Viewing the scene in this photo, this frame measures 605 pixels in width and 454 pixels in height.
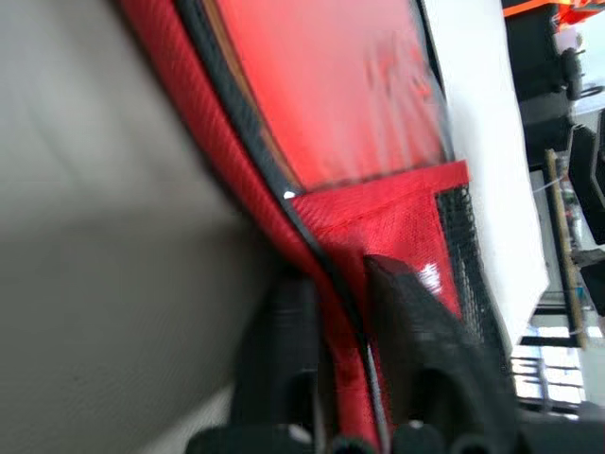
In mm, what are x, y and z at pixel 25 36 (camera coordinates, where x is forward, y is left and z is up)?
(62, 47, 33)

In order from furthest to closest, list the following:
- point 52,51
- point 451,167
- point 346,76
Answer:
point 451,167 > point 346,76 > point 52,51

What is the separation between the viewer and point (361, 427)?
0.09 meters

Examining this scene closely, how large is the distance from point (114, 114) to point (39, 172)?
0.058 ft

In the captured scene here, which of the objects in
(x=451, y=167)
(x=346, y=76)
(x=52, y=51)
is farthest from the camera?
(x=451, y=167)

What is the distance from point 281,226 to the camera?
8.3 centimetres

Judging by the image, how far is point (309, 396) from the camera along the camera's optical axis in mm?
63

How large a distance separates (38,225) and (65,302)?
0.55 inches

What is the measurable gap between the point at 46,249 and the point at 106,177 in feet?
0.05

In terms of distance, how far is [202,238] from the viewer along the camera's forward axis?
8.2cm

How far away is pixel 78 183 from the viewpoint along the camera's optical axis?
0.07 m

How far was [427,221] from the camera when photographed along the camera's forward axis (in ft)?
0.46

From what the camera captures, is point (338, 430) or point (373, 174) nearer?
point (338, 430)

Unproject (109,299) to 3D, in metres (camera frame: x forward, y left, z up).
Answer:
(0.069, 0.036, -0.013)

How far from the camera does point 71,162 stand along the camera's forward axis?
0.217ft

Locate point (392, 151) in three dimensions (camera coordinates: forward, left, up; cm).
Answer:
(13.2, -3.2, 2.7)

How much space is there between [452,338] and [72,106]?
0.08m

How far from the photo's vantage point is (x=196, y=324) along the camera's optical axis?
8.0 cm

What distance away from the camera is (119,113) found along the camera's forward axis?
0.07 meters

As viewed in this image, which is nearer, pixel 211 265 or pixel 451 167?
pixel 211 265

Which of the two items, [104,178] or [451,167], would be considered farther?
[451,167]

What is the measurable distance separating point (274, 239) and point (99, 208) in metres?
0.04
